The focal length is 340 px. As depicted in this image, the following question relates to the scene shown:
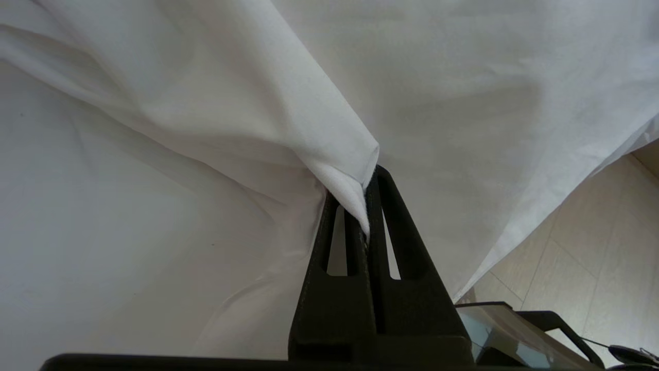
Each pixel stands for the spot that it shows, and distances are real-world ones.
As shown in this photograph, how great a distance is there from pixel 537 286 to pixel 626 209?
597 mm

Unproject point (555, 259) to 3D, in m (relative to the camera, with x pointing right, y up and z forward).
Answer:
(0.651, -0.205, 0.968)

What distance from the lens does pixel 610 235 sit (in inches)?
43.95

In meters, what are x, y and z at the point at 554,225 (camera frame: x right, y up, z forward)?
(0.668, -0.109, 0.997)

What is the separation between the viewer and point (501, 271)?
87.3 centimetres

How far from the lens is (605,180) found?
1.17 m

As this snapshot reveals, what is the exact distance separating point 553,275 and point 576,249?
152 mm

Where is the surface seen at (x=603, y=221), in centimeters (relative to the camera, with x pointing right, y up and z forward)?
(91.1, -11.0, 111.3)

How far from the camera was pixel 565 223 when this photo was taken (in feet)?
3.33

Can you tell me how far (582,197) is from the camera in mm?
1088

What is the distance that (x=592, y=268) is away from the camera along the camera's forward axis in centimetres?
103.8

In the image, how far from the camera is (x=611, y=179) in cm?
118.1

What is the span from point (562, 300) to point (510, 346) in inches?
22.95

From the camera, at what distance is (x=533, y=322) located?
56.3cm

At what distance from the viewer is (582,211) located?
3.501 ft

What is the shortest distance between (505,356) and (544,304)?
1.696 feet
